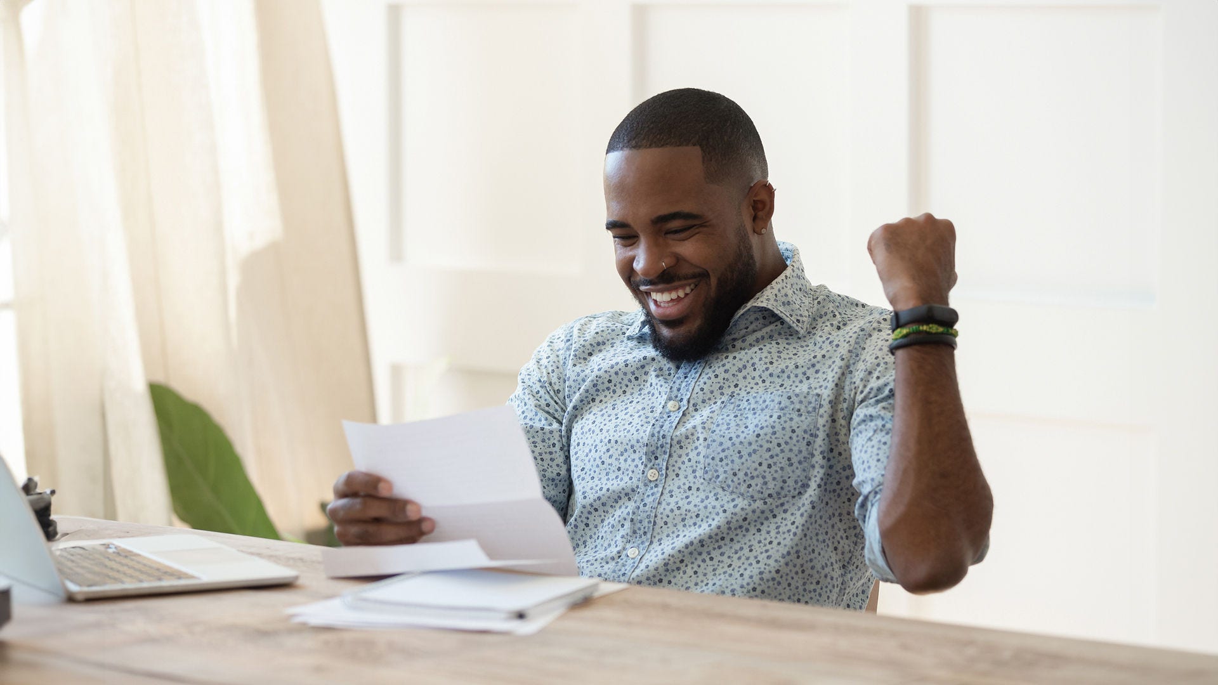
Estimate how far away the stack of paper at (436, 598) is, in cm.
301.2
